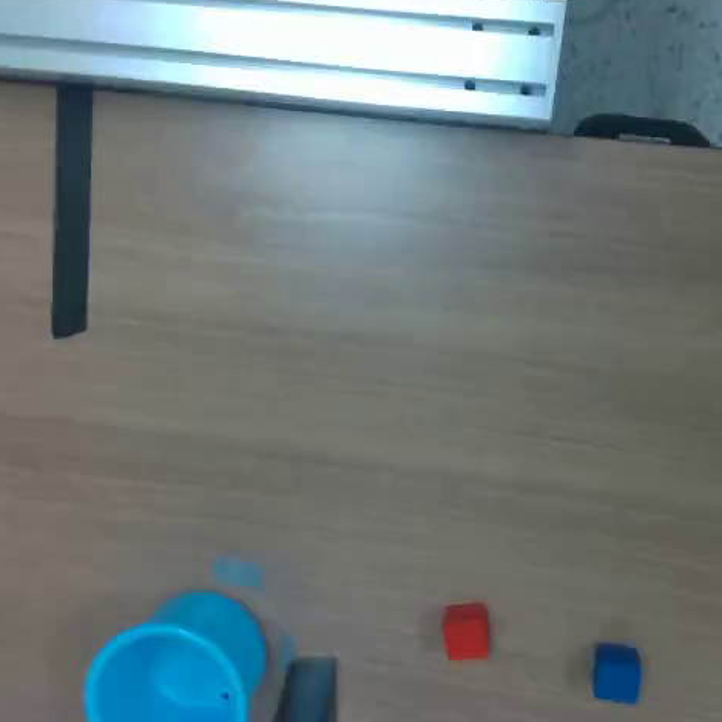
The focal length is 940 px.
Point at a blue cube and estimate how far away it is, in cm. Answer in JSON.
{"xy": [616, 671], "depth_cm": 57.5}
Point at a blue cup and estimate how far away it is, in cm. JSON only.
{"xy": [176, 668], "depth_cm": 63.2}
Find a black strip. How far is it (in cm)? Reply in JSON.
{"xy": [71, 213], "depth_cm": 59.4}
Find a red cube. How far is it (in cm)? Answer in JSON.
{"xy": [463, 631], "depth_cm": 58.4}
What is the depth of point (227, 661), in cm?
55.4
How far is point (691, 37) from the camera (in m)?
1.17
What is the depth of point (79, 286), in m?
0.60
